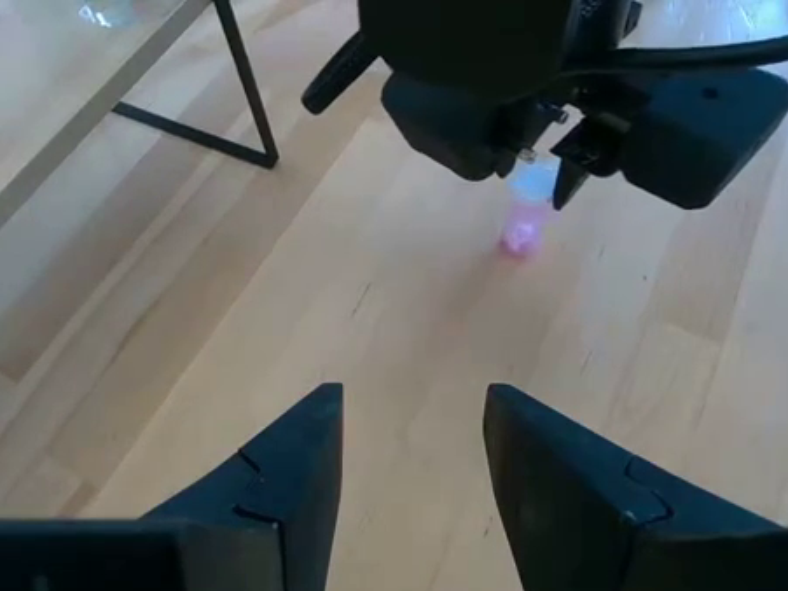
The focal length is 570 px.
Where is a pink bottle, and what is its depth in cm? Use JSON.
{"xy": [518, 229], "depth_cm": 38.0}
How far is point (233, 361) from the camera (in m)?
0.354
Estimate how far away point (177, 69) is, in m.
0.485
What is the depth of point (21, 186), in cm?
24.6
